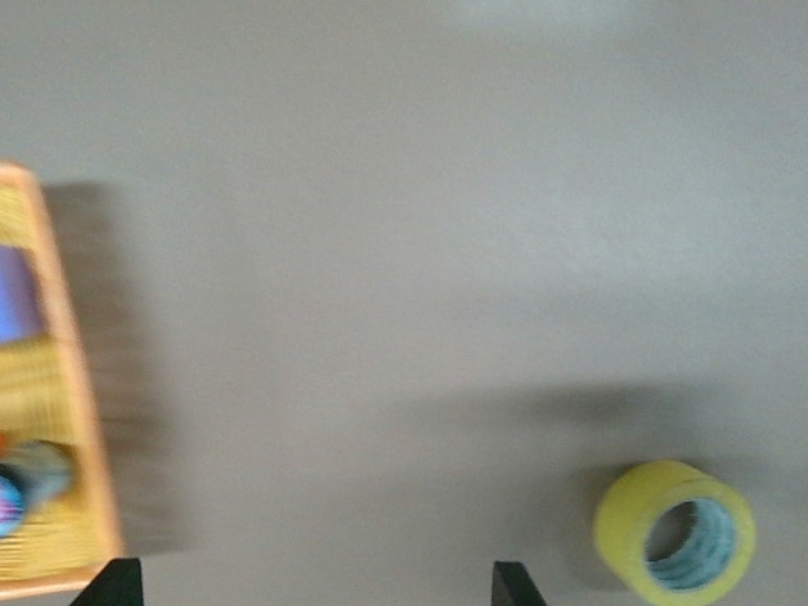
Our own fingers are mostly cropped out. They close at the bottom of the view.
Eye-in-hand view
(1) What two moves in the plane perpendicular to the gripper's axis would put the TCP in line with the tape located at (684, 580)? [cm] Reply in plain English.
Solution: The in-plane displacement from the gripper axis to the tape located at (684, 580) amounts to 25.8 centimetres to the right and 11.9 centimetres down.
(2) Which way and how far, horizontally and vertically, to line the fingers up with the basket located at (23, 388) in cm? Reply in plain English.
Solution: You'd go 23.4 centimetres to the left and 2.6 centimetres up.
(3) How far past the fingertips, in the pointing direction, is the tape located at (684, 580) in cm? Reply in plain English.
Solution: Close to 27.1 centimetres.
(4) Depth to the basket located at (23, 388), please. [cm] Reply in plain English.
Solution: Close to 43.6 centimetres.
